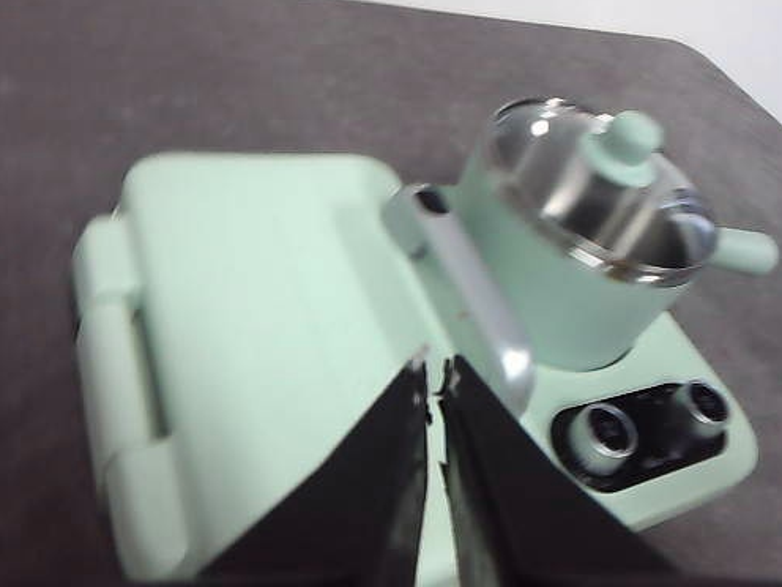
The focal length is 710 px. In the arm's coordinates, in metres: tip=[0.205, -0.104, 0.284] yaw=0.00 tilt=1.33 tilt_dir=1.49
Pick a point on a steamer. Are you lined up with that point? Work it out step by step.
Steamer: pixel (565, 287)
Where the gripper would land if lowered straight down: below the image
Offset right in the image ≈ 0.118 m
Offset up in the image ≈ 0.209 m
Image right, in the arm's axes = (cos(yaw), sin(yaw)) = (cos(0.00), sin(0.00)) = (1.000, 0.000)
Image up, in the arm's axes = (-sin(yaw), cos(yaw)) = (0.000, 1.000)
Move = offset right · image right + offset up · image up = 0.118 · (1.000, 0.000) + 0.209 · (0.000, 1.000) = (0.118, 0.209) m
Goal = tip + move = (0.205, -0.104) + (0.118, 0.209) = (0.323, 0.105) m
Length of the move = √(0.118² + 0.209²) = 0.240 m
Lined up (within 0.02 m)? 0.240 ≥ 0.02, so no
